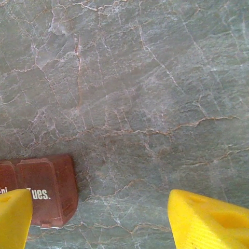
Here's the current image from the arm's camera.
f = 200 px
Operator: What lateral offset separates the pill box at pixel x=46, y=176 from the gripper's fingertips in centimetres? Tell me briefly.
Robot: Probably 2.9 centimetres to the left.
Operator: How far past the fingertips, in the pointing direction, is the pill box at pixel x=46, y=176 in centimetres? Tell me briefly.
Robot: I'd say 1.8 centimetres.
